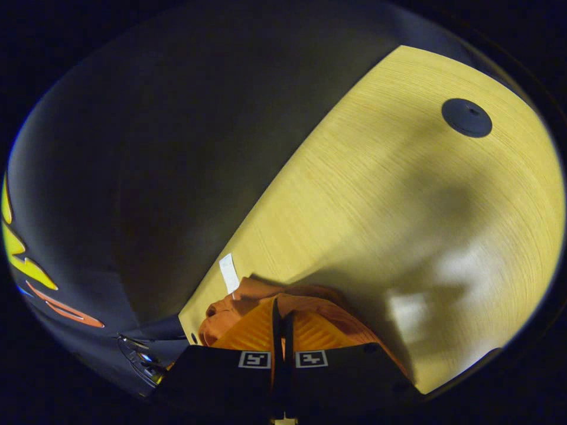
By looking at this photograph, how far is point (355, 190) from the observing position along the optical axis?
195 millimetres

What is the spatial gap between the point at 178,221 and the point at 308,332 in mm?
200

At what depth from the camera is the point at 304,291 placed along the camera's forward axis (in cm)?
18.5

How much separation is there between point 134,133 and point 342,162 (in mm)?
214

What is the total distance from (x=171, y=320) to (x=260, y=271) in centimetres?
69.0

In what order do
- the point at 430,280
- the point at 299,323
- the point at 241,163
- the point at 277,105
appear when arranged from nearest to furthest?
the point at 299,323
the point at 430,280
the point at 277,105
the point at 241,163

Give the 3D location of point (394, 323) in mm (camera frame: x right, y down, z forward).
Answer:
(110, 123, 132)

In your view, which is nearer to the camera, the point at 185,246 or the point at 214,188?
the point at 214,188

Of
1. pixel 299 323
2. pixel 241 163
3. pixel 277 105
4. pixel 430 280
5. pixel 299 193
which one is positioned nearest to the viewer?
pixel 299 323

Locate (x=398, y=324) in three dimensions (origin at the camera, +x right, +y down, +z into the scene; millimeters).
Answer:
(113, 123, 129)

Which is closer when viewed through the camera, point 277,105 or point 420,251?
point 420,251

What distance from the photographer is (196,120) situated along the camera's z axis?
127 millimetres

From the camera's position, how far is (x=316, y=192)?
0.230 m

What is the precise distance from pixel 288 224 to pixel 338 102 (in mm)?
210

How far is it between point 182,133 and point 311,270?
0.690 ft

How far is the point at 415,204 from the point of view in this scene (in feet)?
0.484

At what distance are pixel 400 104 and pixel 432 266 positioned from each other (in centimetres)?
20.4

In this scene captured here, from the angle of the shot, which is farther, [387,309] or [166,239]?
[166,239]

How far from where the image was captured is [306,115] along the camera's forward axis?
20.5 centimetres

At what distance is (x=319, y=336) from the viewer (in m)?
0.081

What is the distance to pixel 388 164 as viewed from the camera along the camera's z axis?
0.558 ft

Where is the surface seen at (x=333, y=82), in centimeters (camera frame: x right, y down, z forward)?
(6.2, -18.3, 17.5)

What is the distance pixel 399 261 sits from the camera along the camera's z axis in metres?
0.149
